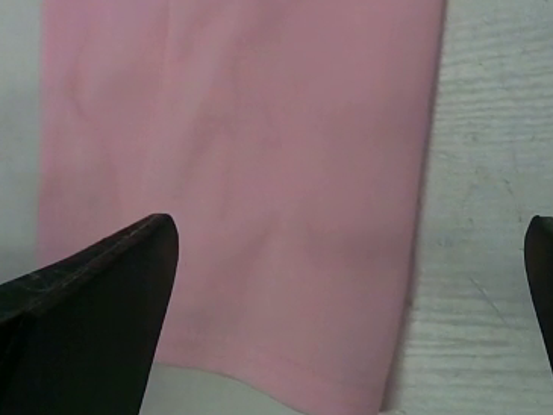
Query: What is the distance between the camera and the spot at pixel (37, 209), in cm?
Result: 33.2 centimeters
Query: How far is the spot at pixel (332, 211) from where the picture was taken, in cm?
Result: 23.9 centimeters
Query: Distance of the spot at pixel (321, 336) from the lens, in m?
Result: 0.245 meters
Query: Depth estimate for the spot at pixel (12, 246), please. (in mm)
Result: 343 millimeters
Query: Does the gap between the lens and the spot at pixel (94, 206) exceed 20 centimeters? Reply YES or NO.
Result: YES
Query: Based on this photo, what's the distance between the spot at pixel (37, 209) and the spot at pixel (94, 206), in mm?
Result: 42 millimeters
